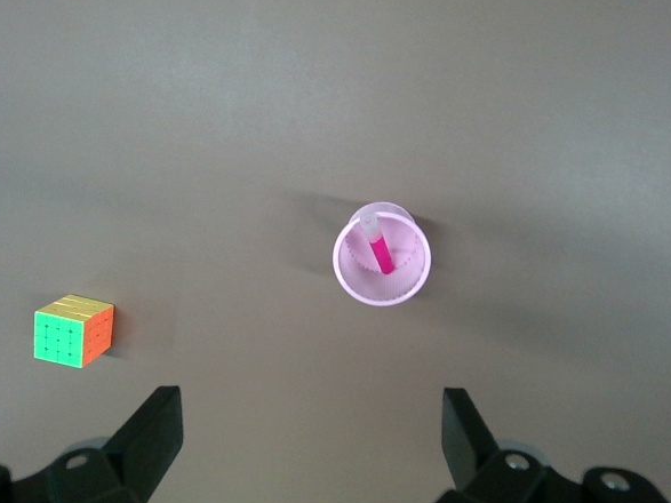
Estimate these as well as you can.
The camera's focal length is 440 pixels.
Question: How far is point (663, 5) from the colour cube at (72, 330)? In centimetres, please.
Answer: About 70.0 cm.

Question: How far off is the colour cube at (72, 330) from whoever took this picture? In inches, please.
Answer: About 19.8 in.

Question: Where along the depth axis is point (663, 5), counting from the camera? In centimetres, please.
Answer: About 41.8 cm.

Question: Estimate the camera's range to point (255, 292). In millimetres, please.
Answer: Roughly 533 mm.

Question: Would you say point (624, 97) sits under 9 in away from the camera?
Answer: nope

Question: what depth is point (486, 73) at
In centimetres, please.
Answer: Roughly 44.9 cm from the viewpoint.

